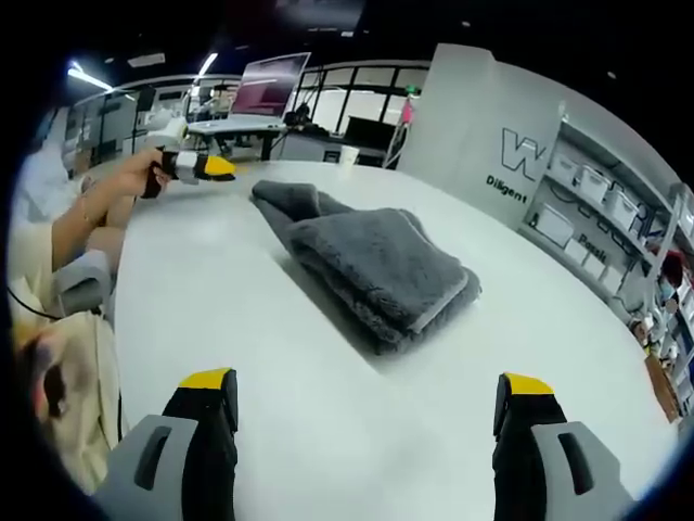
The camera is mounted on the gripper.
1. Depth to pixel column 236, row 440, please.
A) 14.8 centimeters
B) 9.2 centimeters
B
2. Can you tell how far pixel column 529, row 303 is from the camera?
A) 22.9 centimeters
B) 32.9 centimeters
C) 16.0 centimeters
B
3. How far away from the viewer does pixel column 360, row 434 sit?
A) 24.0 centimeters
B) 11.8 centimeters
B
4. I need to know which of pixel column 405, row 201 and pixel column 300, row 264 is farther from the camera.
A) pixel column 405, row 201
B) pixel column 300, row 264
A
